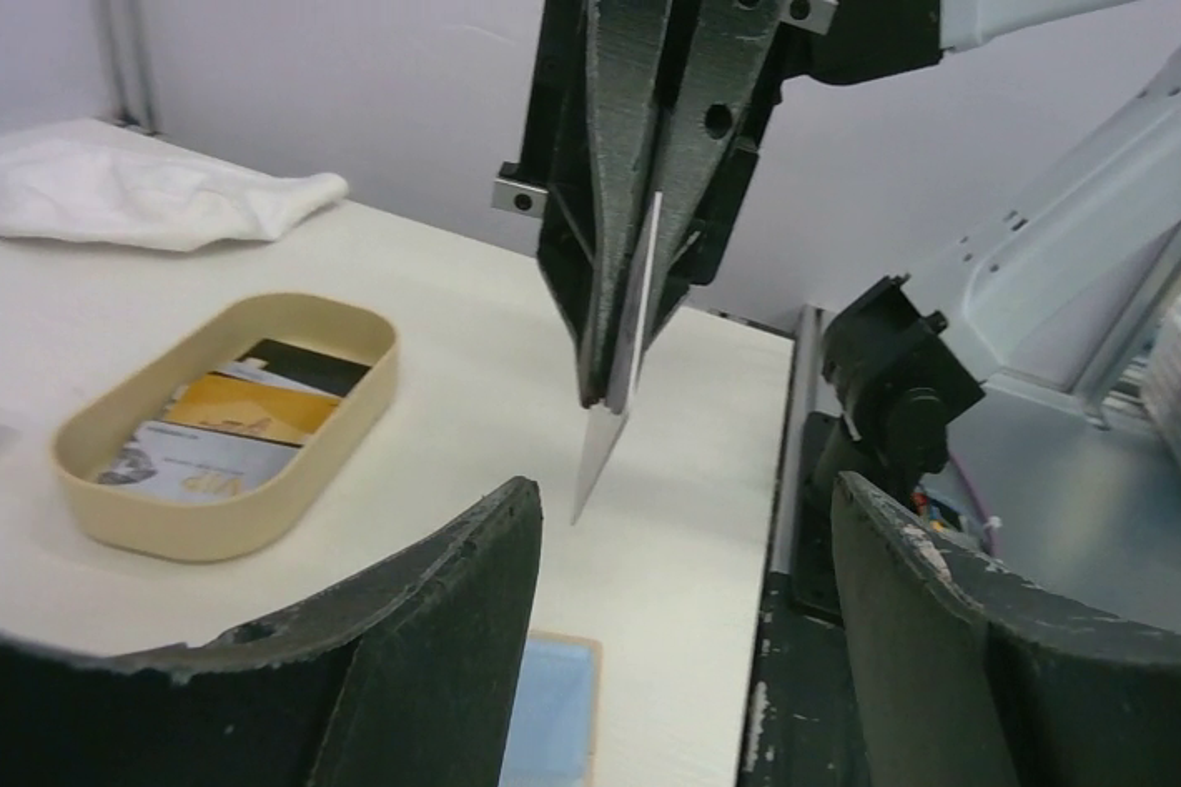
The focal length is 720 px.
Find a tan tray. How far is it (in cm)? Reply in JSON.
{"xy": [215, 531], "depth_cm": 31.6}
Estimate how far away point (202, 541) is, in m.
0.316
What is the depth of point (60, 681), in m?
0.039
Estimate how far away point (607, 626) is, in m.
0.361
